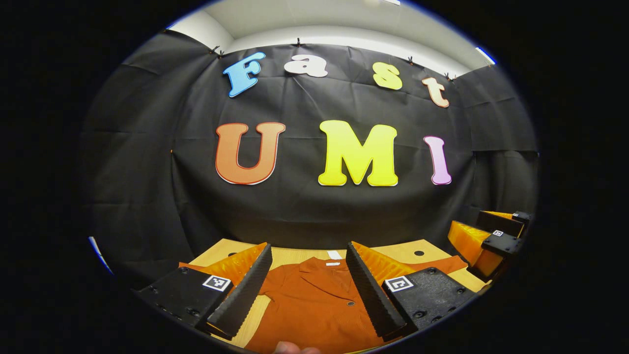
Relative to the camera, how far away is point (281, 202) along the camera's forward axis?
2.007 feet

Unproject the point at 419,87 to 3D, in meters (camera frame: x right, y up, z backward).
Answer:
(0.646, 0.636, -0.626)

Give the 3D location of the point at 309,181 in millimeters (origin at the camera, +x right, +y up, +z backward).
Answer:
(-14, -7, -613)

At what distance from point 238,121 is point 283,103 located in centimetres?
22.2

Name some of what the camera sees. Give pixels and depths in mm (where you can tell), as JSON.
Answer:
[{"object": "wooden table", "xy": [294, 256], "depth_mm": 609}, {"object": "small white tag", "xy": [334, 254], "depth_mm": 632}, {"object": "rust-orange buttoned garment", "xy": [314, 305]}]

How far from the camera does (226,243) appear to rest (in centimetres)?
63.1

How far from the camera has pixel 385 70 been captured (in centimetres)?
63.0

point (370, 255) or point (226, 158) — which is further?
point (226, 158)

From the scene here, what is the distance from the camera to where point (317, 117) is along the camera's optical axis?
0.622 metres

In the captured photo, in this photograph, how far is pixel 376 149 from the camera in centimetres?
62.1

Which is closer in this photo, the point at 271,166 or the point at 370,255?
the point at 370,255

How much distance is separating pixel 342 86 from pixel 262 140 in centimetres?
48.7

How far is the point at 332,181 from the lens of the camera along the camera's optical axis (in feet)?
2.019

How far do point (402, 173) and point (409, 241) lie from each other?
410 mm

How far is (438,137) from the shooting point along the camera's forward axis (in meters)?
0.622

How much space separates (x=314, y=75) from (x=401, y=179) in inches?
27.33

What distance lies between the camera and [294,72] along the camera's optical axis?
2.002ft
